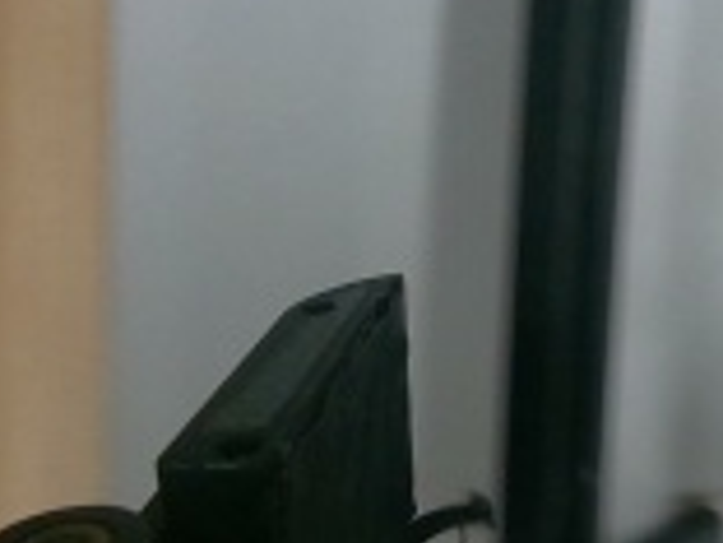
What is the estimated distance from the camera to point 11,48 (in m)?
0.317

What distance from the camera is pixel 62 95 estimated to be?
1.031ft

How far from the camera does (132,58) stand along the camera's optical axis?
0.158 metres

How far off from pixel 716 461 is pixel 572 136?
0.200 ft

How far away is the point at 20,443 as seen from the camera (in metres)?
0.327

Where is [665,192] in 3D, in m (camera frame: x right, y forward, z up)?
(0.042, 0.136, 0.011)

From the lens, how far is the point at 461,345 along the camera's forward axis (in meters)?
0.146

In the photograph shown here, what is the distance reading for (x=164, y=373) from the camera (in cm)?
15.5

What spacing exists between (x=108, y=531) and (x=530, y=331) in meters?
0.044

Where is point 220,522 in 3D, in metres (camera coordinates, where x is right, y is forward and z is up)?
(-0.009, 0.073, -0.017)

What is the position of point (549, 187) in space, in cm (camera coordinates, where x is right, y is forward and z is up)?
(1.9, 10.0, 0.8)

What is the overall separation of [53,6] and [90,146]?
39 mm

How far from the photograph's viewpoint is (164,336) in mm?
157

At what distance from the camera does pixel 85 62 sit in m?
0.311

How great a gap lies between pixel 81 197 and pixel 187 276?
167mm

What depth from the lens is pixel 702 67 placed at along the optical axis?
13.4 cm

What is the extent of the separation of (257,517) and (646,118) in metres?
0.087

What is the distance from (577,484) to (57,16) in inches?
9.89
